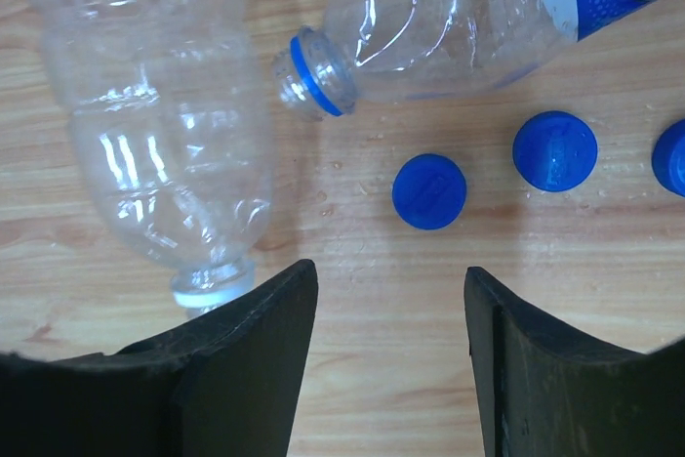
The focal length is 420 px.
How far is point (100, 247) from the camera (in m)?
0.216
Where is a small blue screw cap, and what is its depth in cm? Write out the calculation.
Pixel: (554, 142)
Edges: (526, 122), (584, 180)
Size in the image = √((584 − 526)² + (180 − 122)²) = 82 px
Physical size ≈ 3.1 cm
Depth = focal length × physical size ÷ size in the image = 420 × 3.1 ÷ 82 = 15.9 cm
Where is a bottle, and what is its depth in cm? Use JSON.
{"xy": [152, 66], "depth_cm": 12.5}
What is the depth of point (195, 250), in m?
0.149
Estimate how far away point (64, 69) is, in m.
0.128
